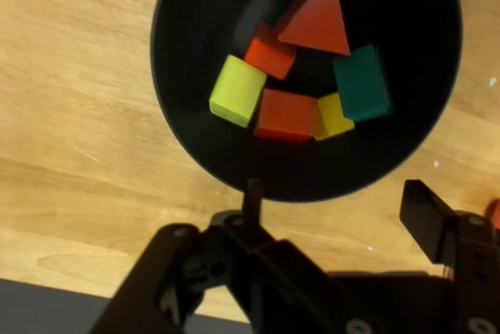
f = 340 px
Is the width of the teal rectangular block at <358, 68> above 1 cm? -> yep
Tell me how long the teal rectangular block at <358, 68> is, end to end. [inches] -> 1.7 in
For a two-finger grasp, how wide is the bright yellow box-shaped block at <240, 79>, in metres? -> 0.028 m
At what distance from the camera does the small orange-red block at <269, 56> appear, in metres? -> 0.211 m
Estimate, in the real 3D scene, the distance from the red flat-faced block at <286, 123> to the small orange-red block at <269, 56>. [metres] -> 0.045 m
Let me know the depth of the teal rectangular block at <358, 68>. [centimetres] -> 21.5 cm
